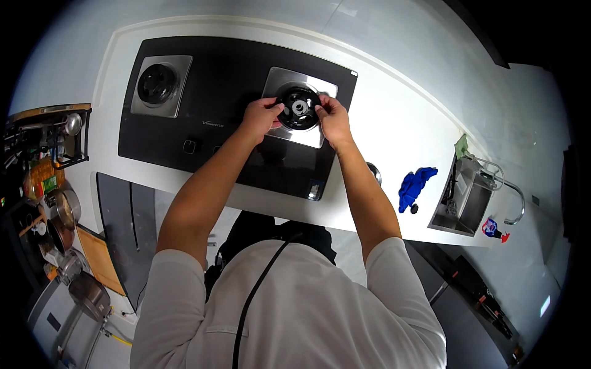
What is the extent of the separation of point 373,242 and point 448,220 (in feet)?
3.69

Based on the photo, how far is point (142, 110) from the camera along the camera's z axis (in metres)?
0.42

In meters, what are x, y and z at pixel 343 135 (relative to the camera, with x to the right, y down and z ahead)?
(0.130, -0.135, 0.413)

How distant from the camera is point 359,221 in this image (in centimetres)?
39.3

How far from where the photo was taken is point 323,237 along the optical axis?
74.4 cm

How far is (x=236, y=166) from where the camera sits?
1.217 ft

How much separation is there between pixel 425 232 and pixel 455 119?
0.56m

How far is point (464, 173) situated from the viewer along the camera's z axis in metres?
0.81

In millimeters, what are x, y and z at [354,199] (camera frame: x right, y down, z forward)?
(148, 14, 398)

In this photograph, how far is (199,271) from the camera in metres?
0.24

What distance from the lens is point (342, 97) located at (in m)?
0.49

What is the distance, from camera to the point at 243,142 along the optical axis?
0.38m

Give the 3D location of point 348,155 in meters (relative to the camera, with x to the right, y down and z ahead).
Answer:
(0.137, -0.084, 0.402)

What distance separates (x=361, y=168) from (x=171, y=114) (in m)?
0.54

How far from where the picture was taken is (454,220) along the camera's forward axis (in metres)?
0.96
